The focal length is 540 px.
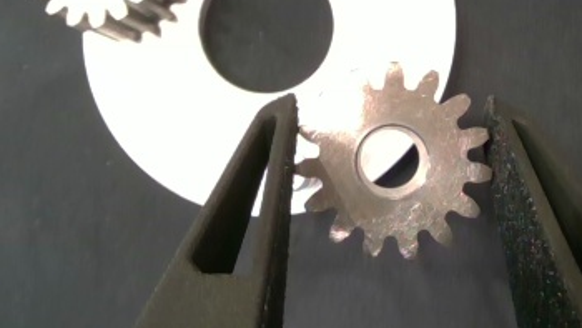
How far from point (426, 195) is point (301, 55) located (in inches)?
4.25

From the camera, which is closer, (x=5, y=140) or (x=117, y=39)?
(x=117, y=39)

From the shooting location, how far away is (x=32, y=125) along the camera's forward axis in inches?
8.66

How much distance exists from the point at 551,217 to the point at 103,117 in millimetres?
169

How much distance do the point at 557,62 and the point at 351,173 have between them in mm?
124

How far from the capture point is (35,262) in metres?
0.222

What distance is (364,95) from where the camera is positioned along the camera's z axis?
0.364ft

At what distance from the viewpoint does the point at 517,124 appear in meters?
0.105

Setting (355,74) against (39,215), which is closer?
(355,74)

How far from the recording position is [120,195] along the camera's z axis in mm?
216

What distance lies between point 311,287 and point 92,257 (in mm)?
86

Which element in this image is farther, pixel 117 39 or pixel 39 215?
pixel 39 215

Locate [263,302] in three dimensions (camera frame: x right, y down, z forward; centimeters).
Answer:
(-0.3, 1.9, 7.5)

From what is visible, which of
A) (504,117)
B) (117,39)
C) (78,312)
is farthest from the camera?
(78,312)

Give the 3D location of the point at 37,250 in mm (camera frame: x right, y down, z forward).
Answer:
(-97, 33, 221)

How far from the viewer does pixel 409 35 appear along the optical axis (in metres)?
0.193

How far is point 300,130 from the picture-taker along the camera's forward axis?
0.379 feet

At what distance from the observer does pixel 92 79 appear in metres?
0.209

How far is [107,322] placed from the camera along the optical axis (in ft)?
0.718

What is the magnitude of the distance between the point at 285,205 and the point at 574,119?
145 millimetres

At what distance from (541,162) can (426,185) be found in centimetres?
2.3

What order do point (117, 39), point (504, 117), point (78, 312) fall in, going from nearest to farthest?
point (504, 117) → point (117, 39) → point (78, 312)

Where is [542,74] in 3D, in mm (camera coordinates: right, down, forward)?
(95, -34, 192)
